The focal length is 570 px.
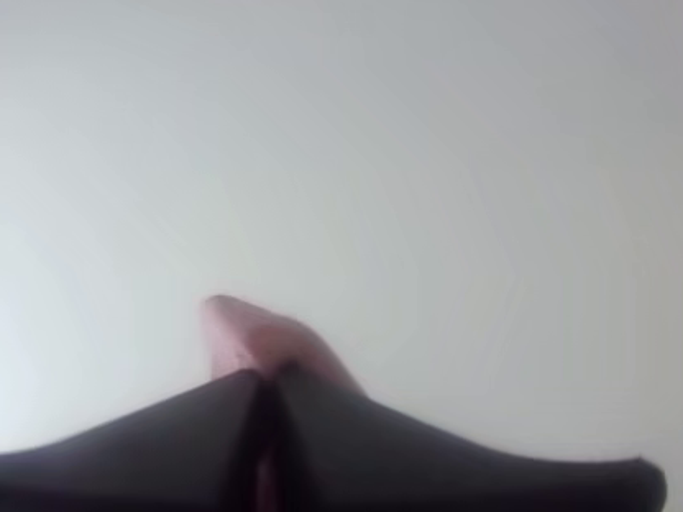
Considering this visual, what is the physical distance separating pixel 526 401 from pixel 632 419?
0.157 meters

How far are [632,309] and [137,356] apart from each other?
62.1cm

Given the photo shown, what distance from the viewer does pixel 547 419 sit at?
2.099 ft

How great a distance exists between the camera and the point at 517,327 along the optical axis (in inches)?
25.18

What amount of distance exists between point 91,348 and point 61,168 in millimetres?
244

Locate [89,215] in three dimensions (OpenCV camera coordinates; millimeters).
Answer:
(-322, -50, 673)

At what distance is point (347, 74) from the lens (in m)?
0.645

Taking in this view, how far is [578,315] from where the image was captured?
2.083 feet

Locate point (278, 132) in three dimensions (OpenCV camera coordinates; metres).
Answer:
(-0.073, -0.146, 0.653)

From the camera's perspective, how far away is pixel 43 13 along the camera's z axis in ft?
2.220

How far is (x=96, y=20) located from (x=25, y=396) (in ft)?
1.763

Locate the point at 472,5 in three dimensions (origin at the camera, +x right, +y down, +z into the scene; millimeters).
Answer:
(167, -302, 631)

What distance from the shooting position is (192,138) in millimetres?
661

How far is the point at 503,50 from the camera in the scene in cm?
63.1

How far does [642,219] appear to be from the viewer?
62.6cm

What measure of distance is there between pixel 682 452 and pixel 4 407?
3.119ft

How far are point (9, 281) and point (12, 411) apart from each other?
190 mm

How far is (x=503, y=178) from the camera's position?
2.087 ft
